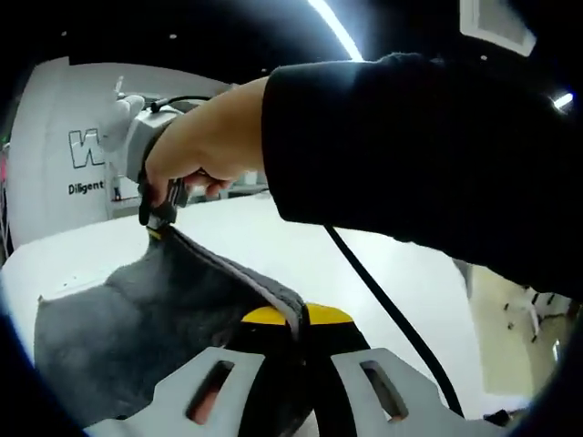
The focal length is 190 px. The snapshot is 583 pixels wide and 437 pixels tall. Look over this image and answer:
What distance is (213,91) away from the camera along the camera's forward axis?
2493mm

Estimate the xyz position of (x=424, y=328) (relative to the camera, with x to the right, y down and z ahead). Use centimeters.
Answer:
(16.8, 14.2, 17.8)

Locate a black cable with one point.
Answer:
[390, 307]

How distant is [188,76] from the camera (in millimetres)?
2011

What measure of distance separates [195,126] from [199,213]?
761 millimetres

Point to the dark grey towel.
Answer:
[155,319]

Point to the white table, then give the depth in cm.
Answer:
(273, 237), 52.1 cm

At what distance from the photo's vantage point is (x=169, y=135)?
0.333 feet

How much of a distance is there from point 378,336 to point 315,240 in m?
0.333

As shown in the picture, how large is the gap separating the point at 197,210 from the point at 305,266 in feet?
2.218

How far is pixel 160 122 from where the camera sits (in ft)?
0.394

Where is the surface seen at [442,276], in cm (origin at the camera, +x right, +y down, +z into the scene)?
(29.8, 11.7, 29.4)

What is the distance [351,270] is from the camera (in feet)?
1.134

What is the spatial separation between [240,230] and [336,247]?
0.284m

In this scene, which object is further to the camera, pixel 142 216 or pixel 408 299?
pixel 408 299

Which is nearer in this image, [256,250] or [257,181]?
[256,250]

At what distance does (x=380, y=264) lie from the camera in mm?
368

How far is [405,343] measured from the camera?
0.161 metres

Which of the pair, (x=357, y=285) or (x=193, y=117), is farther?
(x=357, y=285)

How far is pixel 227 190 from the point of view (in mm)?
2467
